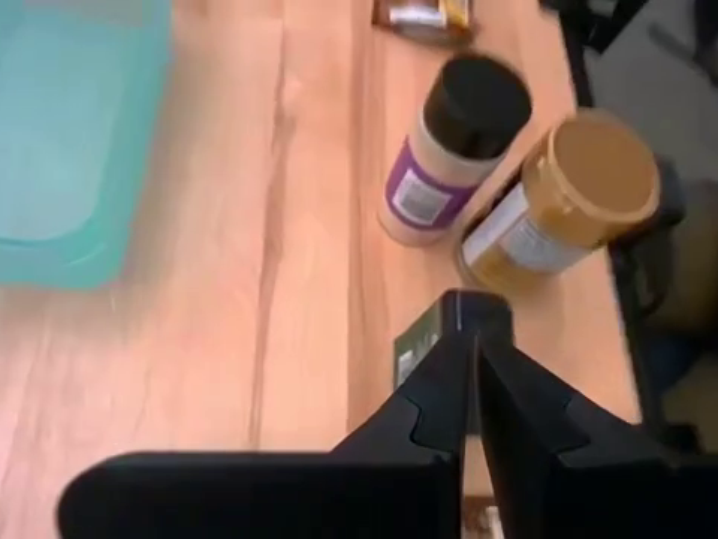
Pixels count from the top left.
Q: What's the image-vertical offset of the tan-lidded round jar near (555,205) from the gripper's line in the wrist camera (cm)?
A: 1.2 centimetres up.
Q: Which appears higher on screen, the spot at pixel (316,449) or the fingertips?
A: The fingertips.
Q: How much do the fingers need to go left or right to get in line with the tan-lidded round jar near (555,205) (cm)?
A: 4.8 centimetres right.
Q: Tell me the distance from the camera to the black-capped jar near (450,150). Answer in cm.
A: ~21.5 centimetres.
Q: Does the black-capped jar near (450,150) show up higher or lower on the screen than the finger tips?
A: Higher.
